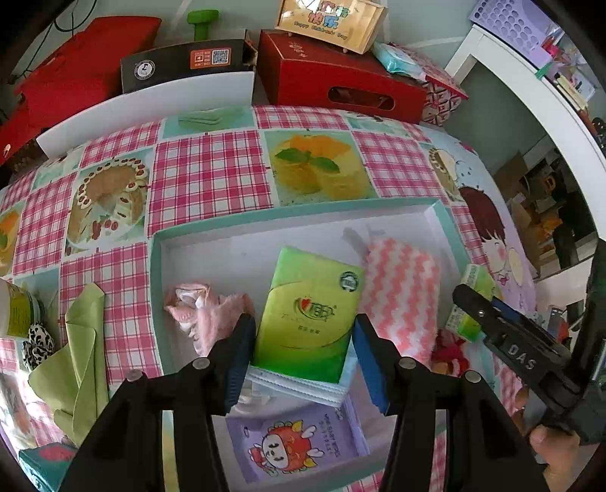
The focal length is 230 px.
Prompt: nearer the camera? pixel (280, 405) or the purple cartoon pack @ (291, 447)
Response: purple cartoon pack @ (291, 447)

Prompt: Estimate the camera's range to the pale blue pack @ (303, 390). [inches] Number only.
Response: 5.7

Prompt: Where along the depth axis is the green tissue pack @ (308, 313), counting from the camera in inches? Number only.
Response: 4.1

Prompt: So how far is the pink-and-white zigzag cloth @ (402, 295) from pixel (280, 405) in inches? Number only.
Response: 5.0

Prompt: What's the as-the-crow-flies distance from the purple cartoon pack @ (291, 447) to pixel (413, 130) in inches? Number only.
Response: 18.1

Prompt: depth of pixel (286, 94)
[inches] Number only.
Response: 12.2

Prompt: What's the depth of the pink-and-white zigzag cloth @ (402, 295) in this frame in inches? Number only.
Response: 6.4

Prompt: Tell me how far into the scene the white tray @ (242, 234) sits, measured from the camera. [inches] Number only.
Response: 7.5

